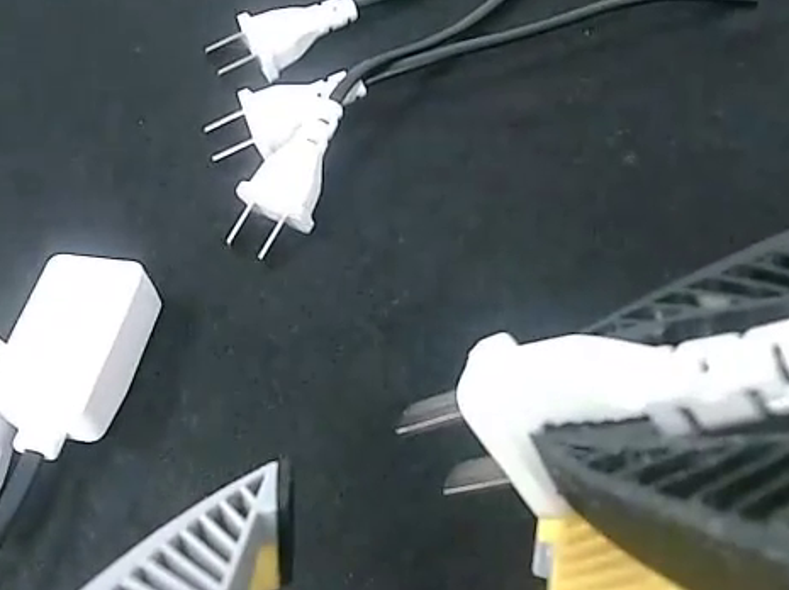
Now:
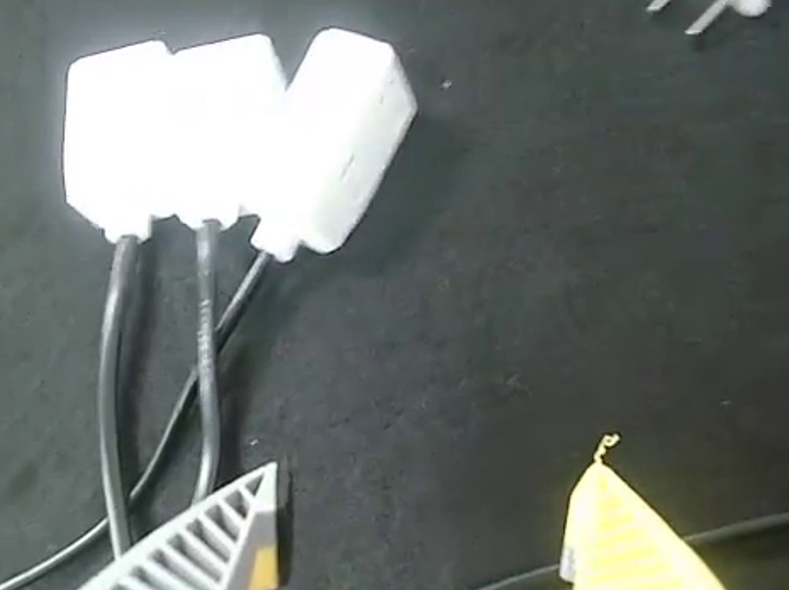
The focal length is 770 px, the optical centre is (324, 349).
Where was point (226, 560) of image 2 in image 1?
on the gripper
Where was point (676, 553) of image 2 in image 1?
on the gripper
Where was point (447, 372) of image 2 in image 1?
out of view
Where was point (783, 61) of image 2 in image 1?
[338, 265]
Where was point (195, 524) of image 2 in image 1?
on the gripper
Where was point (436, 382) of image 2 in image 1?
out of view
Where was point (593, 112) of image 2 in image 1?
[195, 336]
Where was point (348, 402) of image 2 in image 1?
out of view
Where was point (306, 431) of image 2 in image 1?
out of view
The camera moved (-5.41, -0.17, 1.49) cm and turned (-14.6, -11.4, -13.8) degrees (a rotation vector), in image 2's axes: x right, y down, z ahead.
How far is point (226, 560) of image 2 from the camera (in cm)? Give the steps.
In image 1: it moves with the camera, so can't triangulate
Depth ≈ 10.2 cm
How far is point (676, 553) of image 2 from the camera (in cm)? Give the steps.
In image 1: it moves with the camera, so can't triangulate
Depth ≈ 10.3 cm
